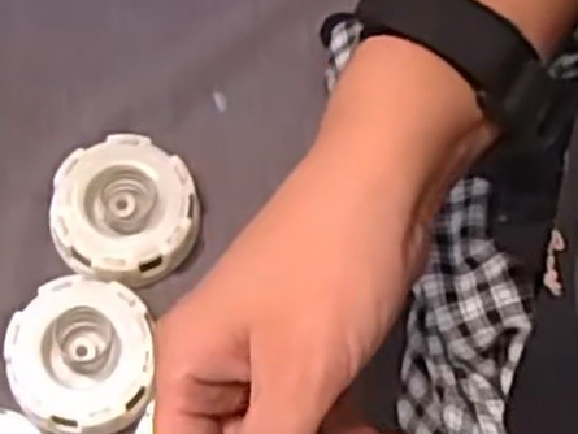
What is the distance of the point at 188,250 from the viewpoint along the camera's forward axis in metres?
0.433

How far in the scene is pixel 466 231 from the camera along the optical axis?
1.290 feet

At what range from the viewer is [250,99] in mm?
466

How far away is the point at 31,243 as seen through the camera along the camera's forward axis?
1.387 feet

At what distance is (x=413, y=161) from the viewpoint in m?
0.306

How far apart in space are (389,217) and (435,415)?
0.121 m

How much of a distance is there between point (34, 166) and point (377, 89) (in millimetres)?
187

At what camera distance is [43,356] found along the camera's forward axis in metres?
0.399

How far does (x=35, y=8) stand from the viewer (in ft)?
1.566

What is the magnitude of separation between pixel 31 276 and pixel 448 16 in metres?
0.197

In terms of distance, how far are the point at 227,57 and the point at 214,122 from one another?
0.108ft

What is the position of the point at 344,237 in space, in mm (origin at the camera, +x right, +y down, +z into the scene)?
(15, 6, 296)

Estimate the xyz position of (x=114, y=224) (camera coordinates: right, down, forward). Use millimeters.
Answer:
(-73, 3, 427)

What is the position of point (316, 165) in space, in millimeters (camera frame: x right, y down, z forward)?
(7, -15, 304)

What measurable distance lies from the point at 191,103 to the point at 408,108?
0.569ft

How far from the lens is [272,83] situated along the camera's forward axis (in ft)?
1.536

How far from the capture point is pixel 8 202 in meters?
0.432
